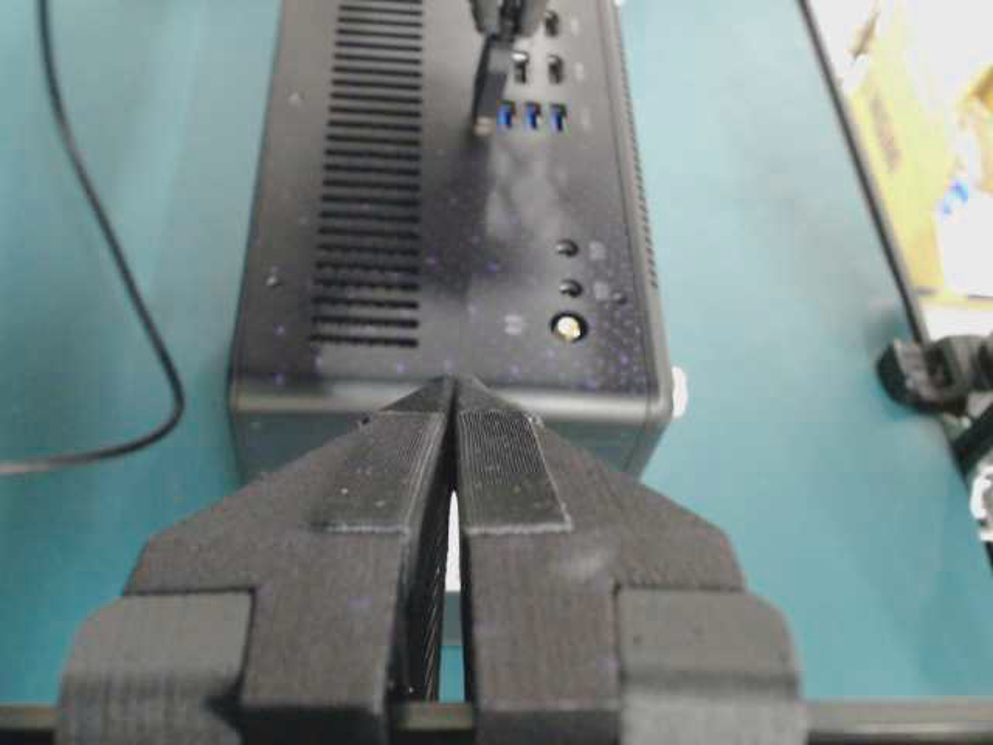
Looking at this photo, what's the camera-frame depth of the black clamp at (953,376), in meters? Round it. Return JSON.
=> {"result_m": 0.51}
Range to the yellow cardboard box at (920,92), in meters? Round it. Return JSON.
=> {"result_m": 1.39}
